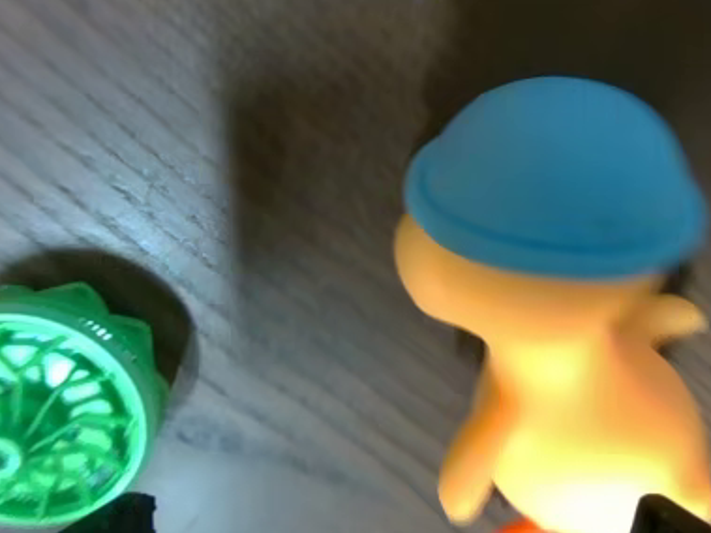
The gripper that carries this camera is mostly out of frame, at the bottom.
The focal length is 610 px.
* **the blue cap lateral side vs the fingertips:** right
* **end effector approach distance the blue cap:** 3 centimeters
